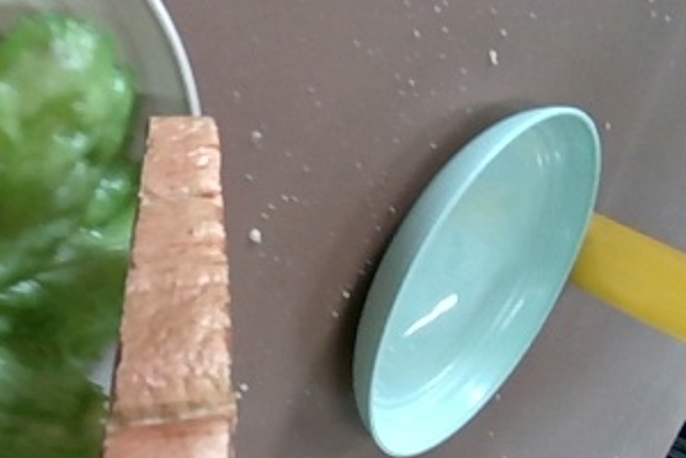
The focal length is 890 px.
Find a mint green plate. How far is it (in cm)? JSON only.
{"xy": [476, 264], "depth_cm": 48.2}
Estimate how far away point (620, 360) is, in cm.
86.9
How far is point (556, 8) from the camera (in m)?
0.42
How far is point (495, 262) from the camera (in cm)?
49.5
